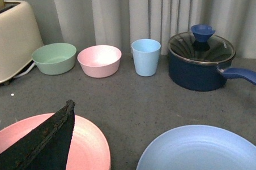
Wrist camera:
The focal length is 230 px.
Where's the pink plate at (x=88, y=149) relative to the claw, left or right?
Looks like left.
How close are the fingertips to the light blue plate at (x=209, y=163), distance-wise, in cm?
My estimate: 33.0 centimetres.
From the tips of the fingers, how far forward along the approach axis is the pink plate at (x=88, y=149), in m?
About 0.182 metres along the axis.
